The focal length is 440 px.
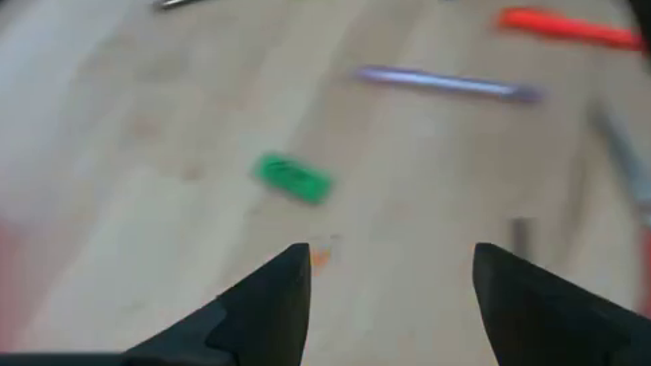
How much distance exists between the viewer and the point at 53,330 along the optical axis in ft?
0.873

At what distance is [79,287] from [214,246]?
0.085 meters

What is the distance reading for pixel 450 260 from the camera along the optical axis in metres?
0.259

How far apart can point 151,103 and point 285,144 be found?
4.33 inches

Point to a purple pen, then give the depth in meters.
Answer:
[444,82], 0.312 meters

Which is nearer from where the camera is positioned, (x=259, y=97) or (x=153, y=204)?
(x=153, y=204)

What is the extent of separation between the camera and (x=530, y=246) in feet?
0.843

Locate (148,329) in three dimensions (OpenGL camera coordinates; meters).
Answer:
(-0.104, -0.086, -0.260)

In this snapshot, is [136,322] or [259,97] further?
[259,97]

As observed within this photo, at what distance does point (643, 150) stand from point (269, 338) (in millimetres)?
305

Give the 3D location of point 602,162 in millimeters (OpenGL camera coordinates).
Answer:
(184, 13, -276)

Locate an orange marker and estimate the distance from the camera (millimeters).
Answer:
(581,31), 314 millimeters

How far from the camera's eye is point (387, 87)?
0.318 m

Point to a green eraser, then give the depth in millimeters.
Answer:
(294,178), 287 millimeters

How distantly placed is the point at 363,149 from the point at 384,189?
0.034m

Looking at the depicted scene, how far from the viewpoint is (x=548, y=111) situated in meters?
0.297

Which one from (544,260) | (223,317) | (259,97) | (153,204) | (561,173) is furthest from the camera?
(259,97)

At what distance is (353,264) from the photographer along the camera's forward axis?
26.4 centimetres

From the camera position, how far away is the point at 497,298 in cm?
9.0

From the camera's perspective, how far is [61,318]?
0.882 feet
